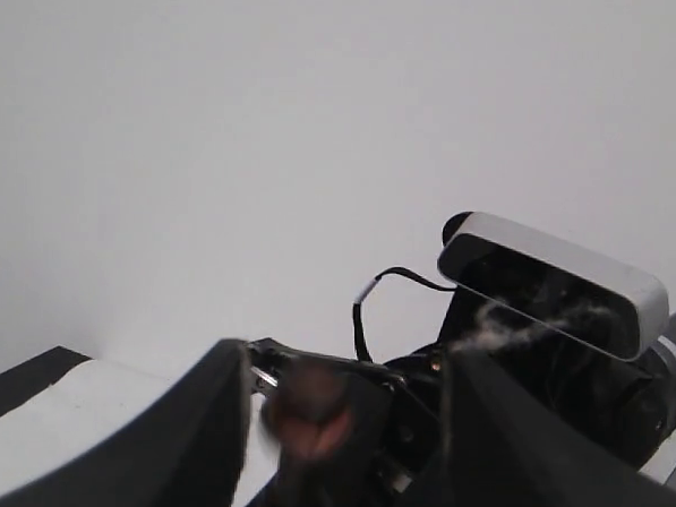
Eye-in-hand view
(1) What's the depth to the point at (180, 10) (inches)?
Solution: 22.9
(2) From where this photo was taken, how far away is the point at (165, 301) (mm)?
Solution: 723
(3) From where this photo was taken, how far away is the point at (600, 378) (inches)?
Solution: 8.5
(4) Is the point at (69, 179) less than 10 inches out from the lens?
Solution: no
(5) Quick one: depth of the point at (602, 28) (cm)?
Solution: 48.9
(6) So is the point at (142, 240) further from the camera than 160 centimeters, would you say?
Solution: no
